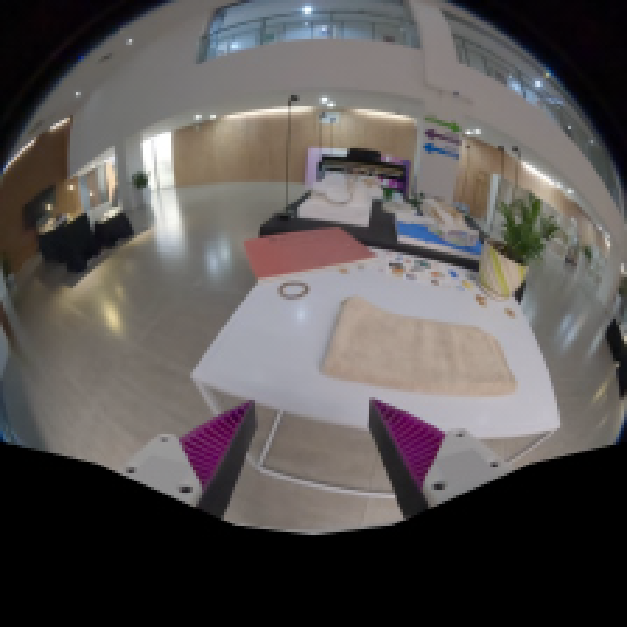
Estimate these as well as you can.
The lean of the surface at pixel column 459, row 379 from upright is 88 degrees.
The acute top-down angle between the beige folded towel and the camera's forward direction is 77 degrees.
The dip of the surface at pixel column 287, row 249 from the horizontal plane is 1 degree.
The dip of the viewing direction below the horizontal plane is 41 degrees.
